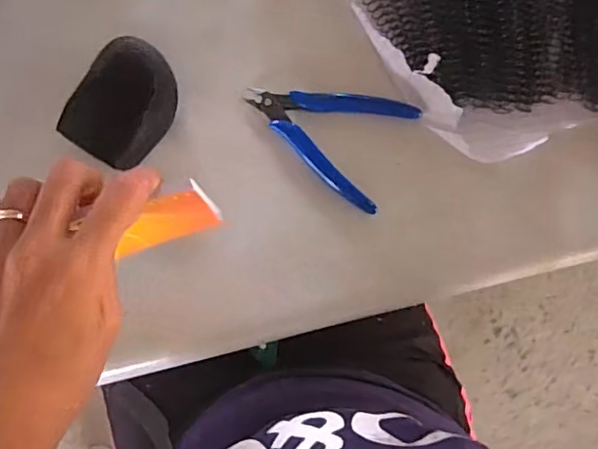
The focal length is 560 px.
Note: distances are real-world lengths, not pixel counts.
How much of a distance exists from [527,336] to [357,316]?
91.6 cm

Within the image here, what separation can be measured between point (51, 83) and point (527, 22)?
35.8cm

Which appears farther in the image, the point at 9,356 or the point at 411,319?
the point at 411,319

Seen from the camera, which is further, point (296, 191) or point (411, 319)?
point (411, 319)

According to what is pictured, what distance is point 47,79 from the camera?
424 mm

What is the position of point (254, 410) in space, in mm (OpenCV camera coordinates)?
(-34, 145, 439)

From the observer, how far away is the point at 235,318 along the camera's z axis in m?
0.393

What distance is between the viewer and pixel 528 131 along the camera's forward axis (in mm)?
416

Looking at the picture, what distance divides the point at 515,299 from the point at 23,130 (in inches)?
41.09

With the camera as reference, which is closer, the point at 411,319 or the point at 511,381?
the point at 411,319

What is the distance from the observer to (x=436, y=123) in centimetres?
41.1

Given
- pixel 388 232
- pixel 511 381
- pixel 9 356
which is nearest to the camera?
pixel 9 356

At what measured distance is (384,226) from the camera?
0.402 metres

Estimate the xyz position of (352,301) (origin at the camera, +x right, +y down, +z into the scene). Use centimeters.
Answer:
(3.8, 5.5, 40.0)

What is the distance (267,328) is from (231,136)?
14.0 centimetres

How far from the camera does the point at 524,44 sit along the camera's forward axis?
0.419 metres

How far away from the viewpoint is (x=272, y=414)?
0.415 m

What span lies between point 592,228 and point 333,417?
23.1cm

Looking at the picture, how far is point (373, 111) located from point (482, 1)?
11.3cm

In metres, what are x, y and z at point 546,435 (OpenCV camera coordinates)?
(0.498, 0.425, 1.135)

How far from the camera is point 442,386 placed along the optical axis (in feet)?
1.795

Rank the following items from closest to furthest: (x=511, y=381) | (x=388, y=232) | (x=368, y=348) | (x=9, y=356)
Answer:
(x=9, y=356) < (x=388, y=232) < (x=368, y=348) < (x=511, y=381)

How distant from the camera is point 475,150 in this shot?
1.349 ft
